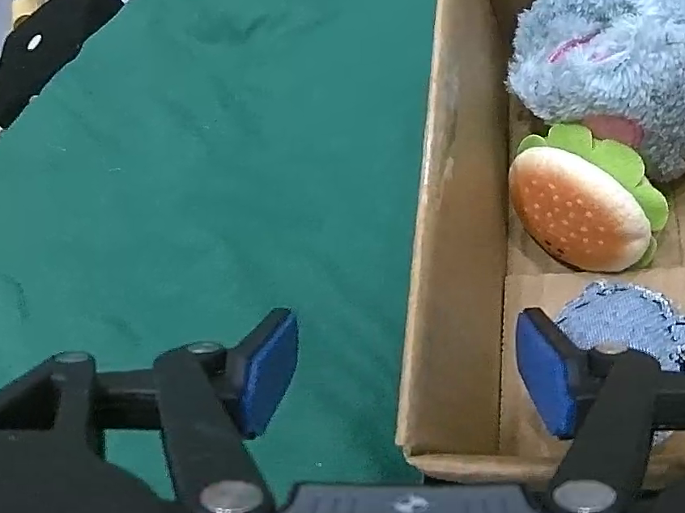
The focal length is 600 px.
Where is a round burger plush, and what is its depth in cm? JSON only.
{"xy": [585, 201], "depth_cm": 20.3}
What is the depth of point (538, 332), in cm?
11.8
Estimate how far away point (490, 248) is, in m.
0.22
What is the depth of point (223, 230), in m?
0.33
